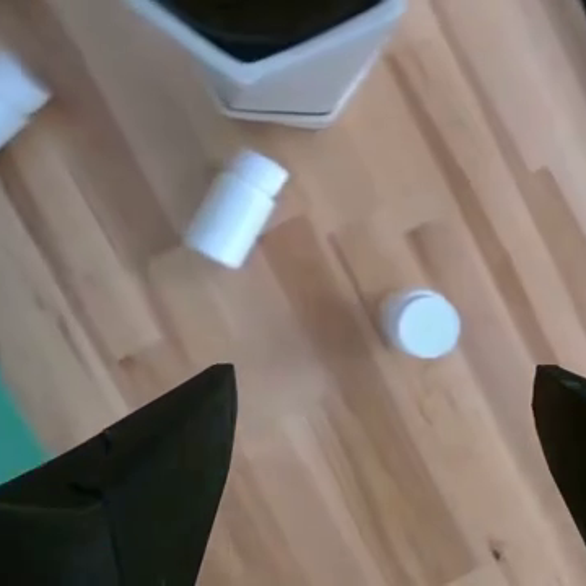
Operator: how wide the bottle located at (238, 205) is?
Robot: 3.9 cm.
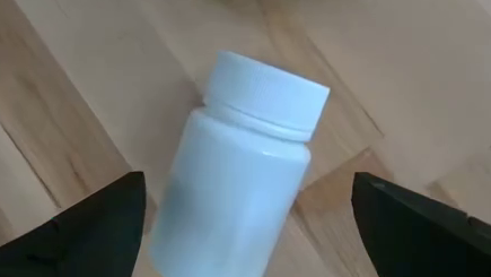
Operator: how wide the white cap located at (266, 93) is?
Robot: 1.4 cm.
